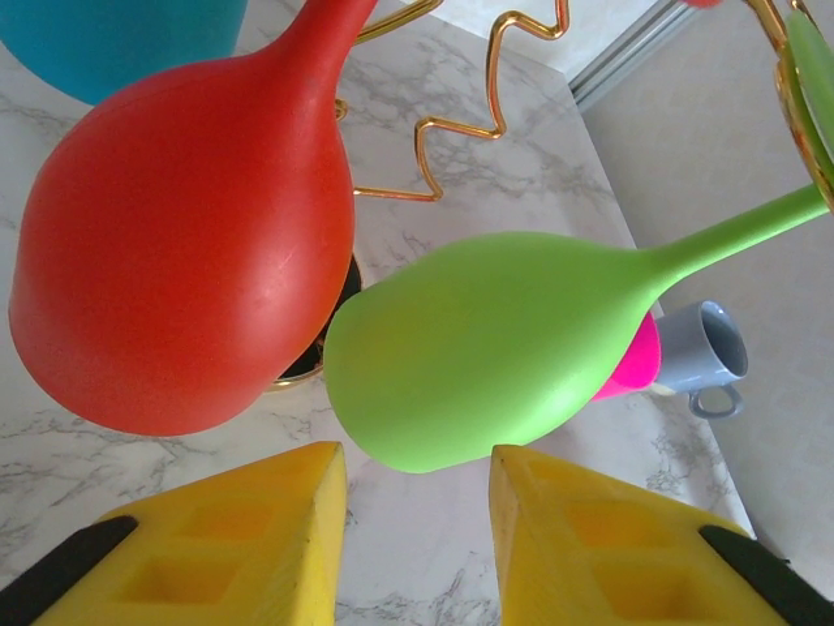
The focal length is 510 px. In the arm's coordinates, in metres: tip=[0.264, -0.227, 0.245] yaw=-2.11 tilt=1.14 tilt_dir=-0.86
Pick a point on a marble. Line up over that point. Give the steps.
Marble: at (418, 566)
Where the gripper would land: (160, 549)
Error right in the image ≈ 0.164 m
Error up in the image ≈ 0.000 m
Image right, in the arm's axes = (cos(yaw), sin(yaw)) = (cos(-2.11), sin(-2.11)) = (-0.513, -0.858)
Image up, in the arm's axes = (-sin(yaw), cos(yaw)) = (0.858, -0.513)
Move = error right × image right + error up × image up = 0.164 × (-0.513, -0.858) + 0.000 × (0.858, -0.513) = (-0.084, -0.141) m
Goal = tip + move = (0.264, -0.227) + (-0.084, -0.141) = (0.180, -0.368) m
Length of the move = √((-0.084)² + (-0.141)²) = 0.164 m
Already lined up (within 0.02 m)? 0.164 ≥ 0.02, so no
